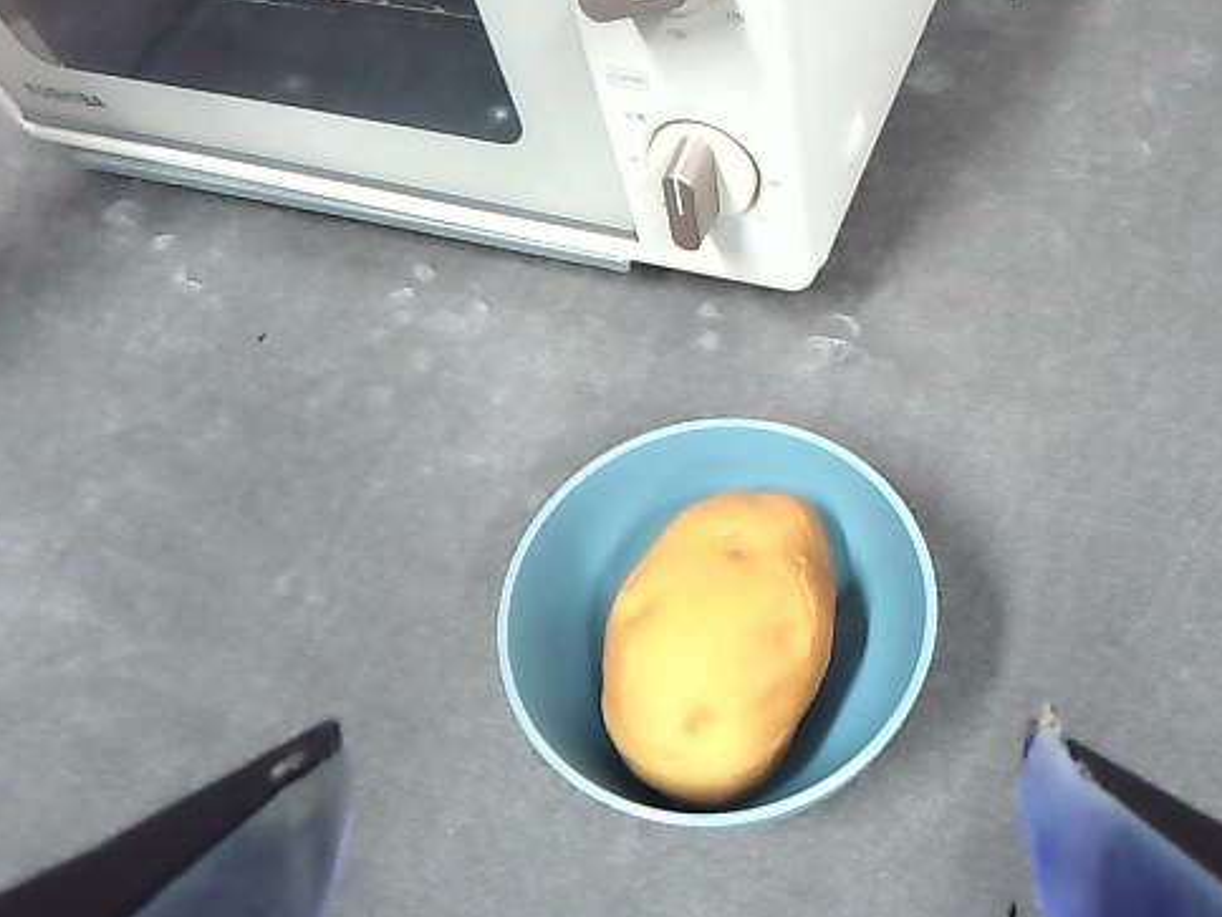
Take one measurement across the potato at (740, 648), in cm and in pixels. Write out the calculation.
Actual size ≈ 6.4 cm
Opposite edges: (604, 635), (833, 658)
Apparent size = sqrt((833 - 604)^2 + (658 - 635)^2) = 230 px
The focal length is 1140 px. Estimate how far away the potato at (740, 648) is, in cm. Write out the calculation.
Depth = focal length * actual size / apparent size = 1140 * 6.4 / 230 = 31.7 cm
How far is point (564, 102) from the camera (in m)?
0.353
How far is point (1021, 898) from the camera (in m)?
0.314
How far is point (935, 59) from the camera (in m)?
0.471
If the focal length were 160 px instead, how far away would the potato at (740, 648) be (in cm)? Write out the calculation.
Depth = focal length * actual size / apparent size = 160 * 6.4 / 230 = 4.5 cm
